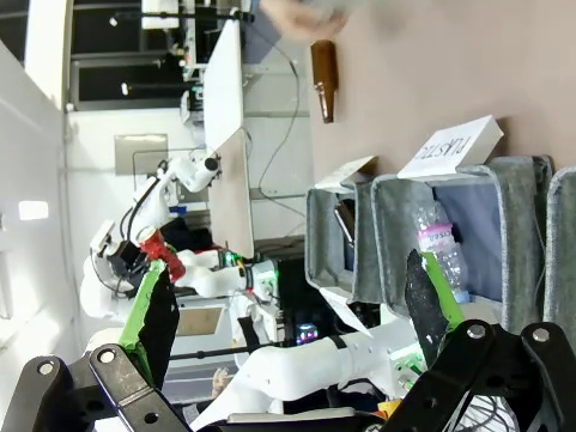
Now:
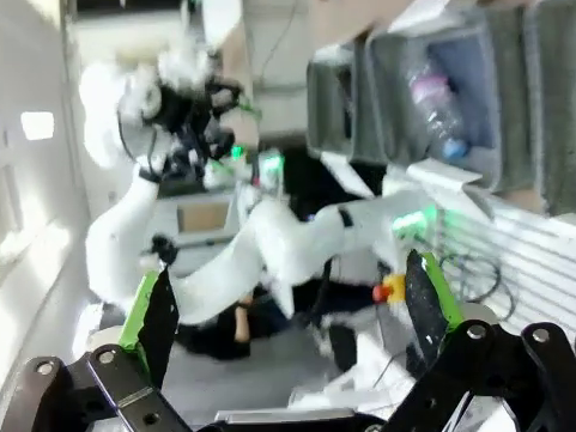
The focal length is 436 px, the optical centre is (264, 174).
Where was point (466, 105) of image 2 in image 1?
[471, 256]
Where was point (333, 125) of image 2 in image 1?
[333, 252]
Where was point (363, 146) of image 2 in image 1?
[363, 288]
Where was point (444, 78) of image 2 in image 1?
[450, 227]
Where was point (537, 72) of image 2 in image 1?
[552, 249]
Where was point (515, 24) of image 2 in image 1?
[529, 184]
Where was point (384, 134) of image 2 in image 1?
[388, 280]
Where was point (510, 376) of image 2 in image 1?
on the gripper
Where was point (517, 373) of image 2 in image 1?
on the gripper
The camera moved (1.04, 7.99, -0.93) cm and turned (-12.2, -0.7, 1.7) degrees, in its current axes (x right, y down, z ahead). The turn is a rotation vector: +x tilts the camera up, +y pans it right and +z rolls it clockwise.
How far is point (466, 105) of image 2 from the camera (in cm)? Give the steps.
Match in image 1: (471, 256)
Lens distortion: too large to triangulate
Depth by eye ≈ 57.0 cm
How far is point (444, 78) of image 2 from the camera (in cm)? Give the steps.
Match in image 1: (450, 227)
Lens distortion: too large to triangulate
Depth by eye ≈ 58.8 cm
